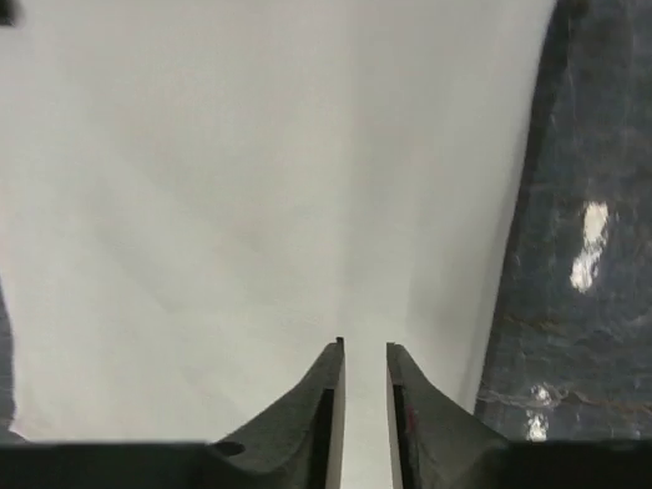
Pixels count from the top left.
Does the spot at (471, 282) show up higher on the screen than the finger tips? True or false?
True.
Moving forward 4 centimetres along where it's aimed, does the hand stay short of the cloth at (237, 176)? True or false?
True.
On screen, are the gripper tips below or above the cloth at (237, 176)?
Below.
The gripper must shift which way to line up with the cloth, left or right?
Left.
